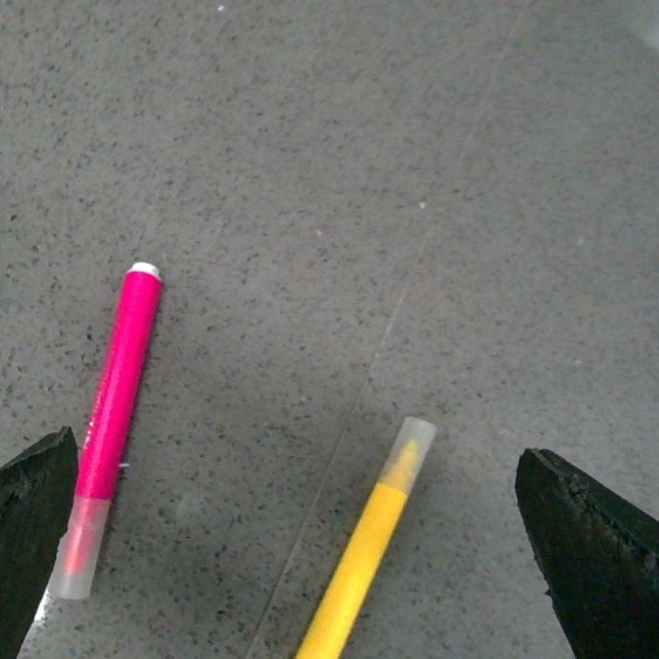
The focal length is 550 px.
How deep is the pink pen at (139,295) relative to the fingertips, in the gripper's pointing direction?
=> around 4.8 inches
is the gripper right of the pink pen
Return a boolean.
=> true
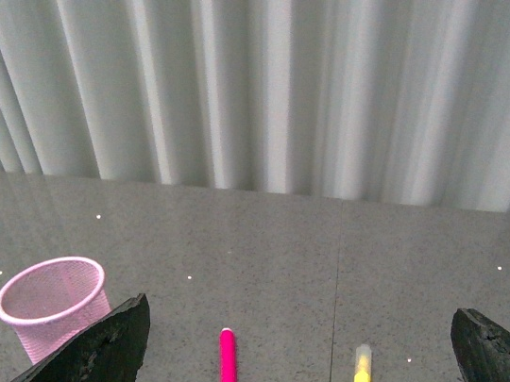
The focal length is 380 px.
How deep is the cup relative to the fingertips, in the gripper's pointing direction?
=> around 7.9 inches
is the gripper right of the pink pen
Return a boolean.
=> true
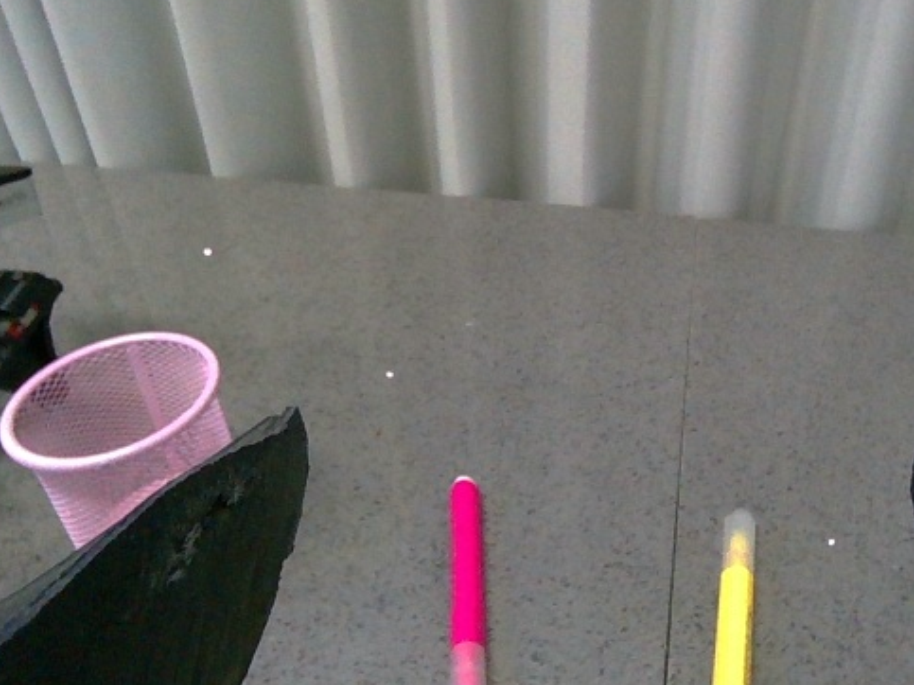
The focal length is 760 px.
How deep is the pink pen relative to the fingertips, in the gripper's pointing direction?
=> around 5.5 inches
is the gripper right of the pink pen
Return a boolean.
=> true
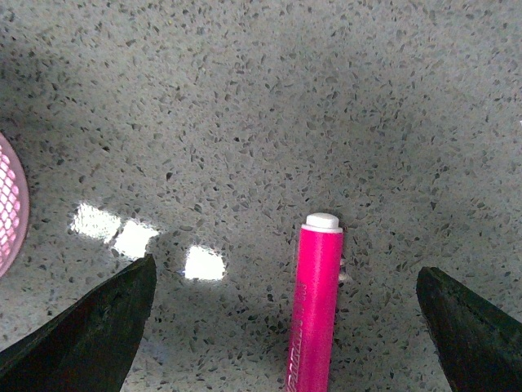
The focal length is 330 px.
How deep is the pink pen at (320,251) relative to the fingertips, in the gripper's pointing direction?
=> around 0.3 inches
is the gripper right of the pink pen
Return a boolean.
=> false
